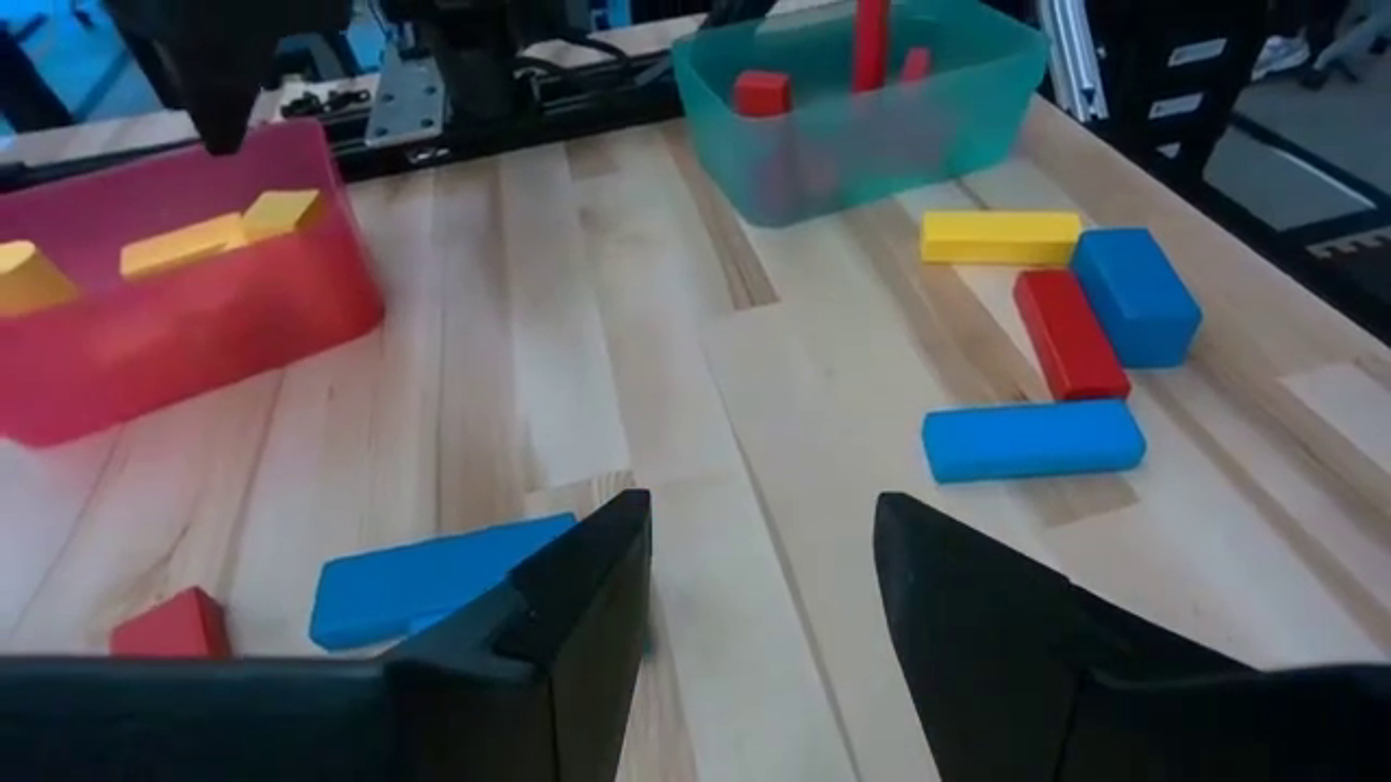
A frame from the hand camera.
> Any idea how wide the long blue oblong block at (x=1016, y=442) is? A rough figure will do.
About 3cm.
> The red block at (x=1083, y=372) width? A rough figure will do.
About 3cm.
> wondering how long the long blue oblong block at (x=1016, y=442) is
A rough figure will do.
About 8cm.
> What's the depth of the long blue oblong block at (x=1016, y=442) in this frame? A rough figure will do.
About 26cm.
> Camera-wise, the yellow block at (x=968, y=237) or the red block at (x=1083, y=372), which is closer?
The red block.
